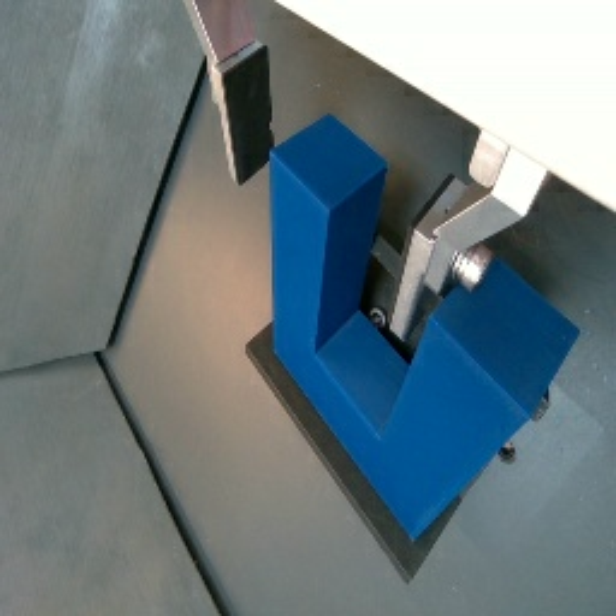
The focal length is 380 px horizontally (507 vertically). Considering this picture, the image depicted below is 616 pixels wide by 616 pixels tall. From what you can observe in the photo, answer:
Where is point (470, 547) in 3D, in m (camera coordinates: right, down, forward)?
(0.084, 0.089, 0.185)

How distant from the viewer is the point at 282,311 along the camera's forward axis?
0.18 metres

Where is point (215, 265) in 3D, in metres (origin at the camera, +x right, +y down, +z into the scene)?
(-0.064, -0.023, 0.278)

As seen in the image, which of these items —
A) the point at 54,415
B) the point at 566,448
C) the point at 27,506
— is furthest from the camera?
the point at 54,415

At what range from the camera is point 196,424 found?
0.955 ft

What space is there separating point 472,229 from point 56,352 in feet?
1.21

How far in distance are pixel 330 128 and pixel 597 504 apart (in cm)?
16.1

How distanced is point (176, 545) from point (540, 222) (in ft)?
0.95

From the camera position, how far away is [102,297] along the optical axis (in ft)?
1.08

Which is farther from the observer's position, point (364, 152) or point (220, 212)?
point (220, 212)

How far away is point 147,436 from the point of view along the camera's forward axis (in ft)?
1.06

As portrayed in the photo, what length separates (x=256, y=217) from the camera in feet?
0.84

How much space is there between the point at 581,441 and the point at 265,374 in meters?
0.15

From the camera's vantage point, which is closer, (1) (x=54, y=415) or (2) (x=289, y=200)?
(2) (x=289, y=200)

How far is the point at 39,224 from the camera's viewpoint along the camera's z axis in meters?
0.30

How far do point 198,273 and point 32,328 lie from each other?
0.17 m

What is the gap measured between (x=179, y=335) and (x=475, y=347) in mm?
248

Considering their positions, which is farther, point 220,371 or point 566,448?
point 220,371

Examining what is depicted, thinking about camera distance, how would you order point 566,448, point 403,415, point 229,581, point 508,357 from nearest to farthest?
1. point 508,357
2. point 403,415
3. point 566,448
4. point 229,581

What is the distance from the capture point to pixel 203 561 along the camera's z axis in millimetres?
288

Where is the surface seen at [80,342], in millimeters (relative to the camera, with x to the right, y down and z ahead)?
(-202, 24, 341)

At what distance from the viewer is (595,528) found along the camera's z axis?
6.22 inches

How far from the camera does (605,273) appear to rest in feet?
0.51
